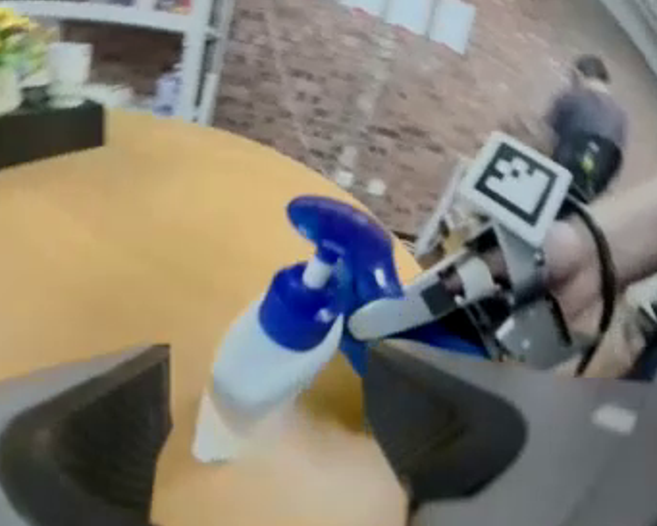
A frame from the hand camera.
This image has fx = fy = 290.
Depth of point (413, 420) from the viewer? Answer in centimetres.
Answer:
7.7
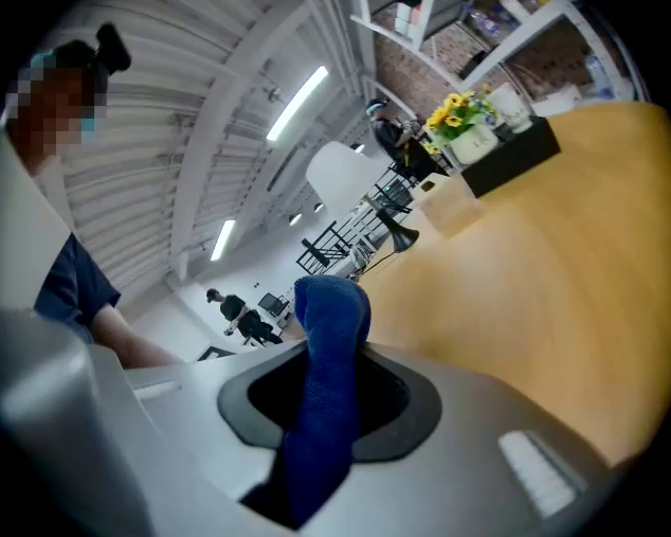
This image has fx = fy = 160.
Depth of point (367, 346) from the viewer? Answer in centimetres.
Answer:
9.3
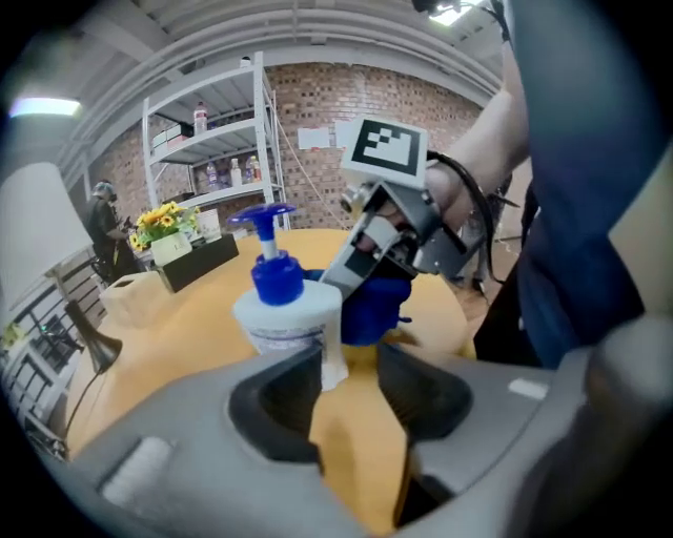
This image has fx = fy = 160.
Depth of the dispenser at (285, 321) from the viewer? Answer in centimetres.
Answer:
8.1
